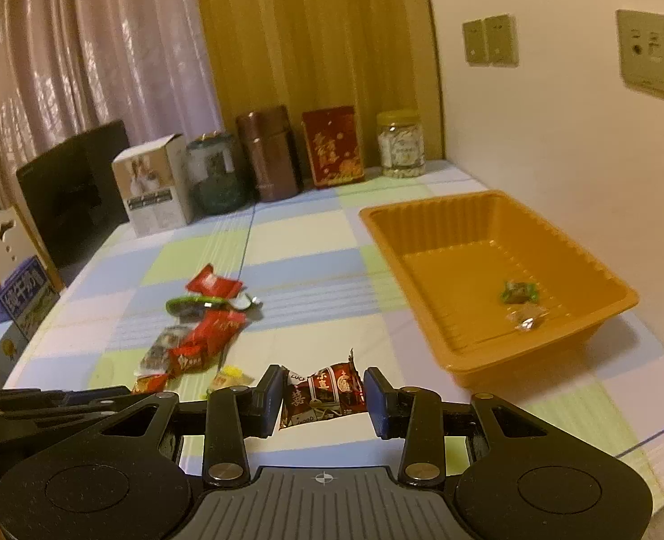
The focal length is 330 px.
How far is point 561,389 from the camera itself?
8.85 inches

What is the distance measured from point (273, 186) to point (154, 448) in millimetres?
652

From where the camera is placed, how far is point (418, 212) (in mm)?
417

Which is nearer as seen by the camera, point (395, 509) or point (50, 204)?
point (395, 509)

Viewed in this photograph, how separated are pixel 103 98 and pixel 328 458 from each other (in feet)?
5.928

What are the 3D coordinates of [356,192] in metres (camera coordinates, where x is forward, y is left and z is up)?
(0.655, -0.050, 0.153)

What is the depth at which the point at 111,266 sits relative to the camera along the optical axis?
560 mm

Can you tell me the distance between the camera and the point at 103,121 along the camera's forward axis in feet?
4.181

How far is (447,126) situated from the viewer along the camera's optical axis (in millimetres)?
723

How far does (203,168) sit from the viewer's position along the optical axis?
0.622 meters

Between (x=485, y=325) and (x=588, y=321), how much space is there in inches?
4.58

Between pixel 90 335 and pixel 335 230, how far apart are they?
0.410 meters

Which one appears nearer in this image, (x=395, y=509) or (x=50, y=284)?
(x=395, y=509)

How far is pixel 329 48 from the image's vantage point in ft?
2.027

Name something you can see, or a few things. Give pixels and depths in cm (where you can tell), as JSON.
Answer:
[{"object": "dark red candy", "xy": [325, 394], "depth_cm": 13.1}, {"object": "small clear-wrapped candy", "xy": [526, 320]}, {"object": "orange tray", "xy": [473, 356], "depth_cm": 20.0}, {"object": "green candy", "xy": [520, 292], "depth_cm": 31.7}]

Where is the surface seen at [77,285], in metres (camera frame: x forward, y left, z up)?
(0.521, 0.496, -0.021)

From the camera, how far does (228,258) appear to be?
511 mm
